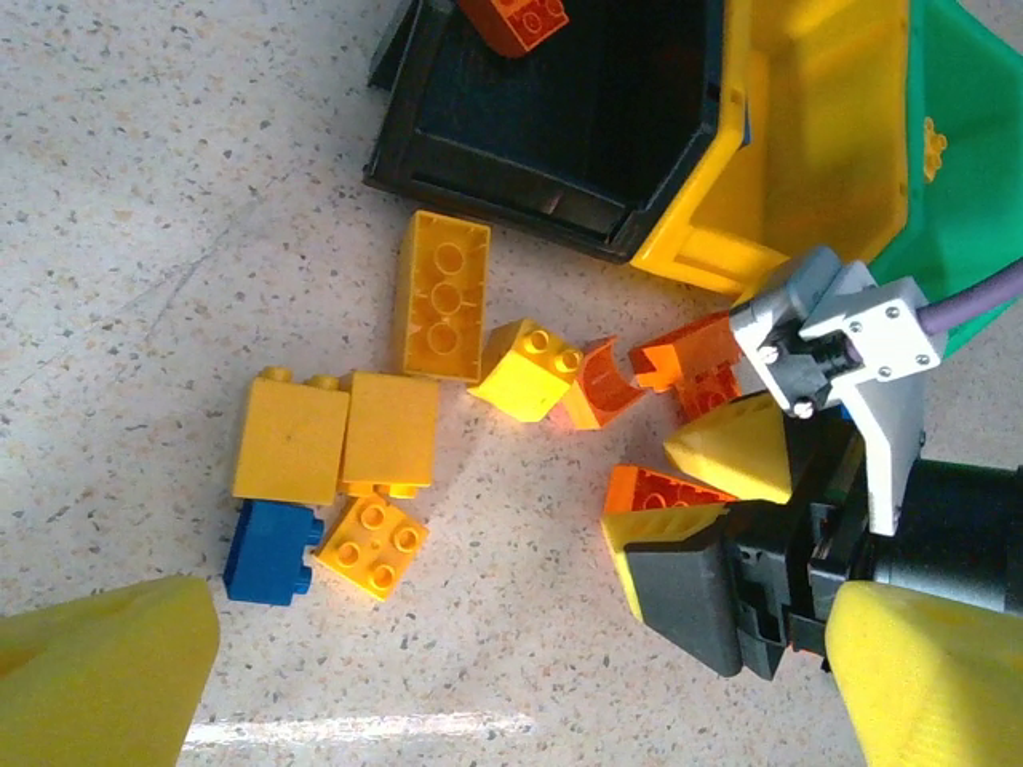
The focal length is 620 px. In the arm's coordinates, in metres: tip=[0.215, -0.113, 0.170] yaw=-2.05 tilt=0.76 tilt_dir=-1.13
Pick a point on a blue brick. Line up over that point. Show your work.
Blue brick: pixel (264, 552)
Where the gripper would land: (325, 522)
Gap right in the image ≈ -0.019 m
Gap up in the image ≈ -0.009 m
Image right, in the arm's axes = (cos(yaw), sin(yaw)) = (cos(-2.05), sin(-2.05)) = (-0.461, -0.887)
Image up, in the arm's axes = (-sin(yaw), cos(yaw)) = (0.887, -0.461)
Move = gap right × image right + gap up × image up = -0.019 × (-0.461, -0.887) + (-0.009) × (0.887, -0.461) = (0.001, 0.021) m
New position = tip + move = (0.215, -0.113) + (0.001, 0.021) = (0.216, -0.092) m
Distance to move = √(0.001² + 0.021²) = 0.021 m
Already lined up (within 0.02 m)? 0.021 ≥ 0.02, so no
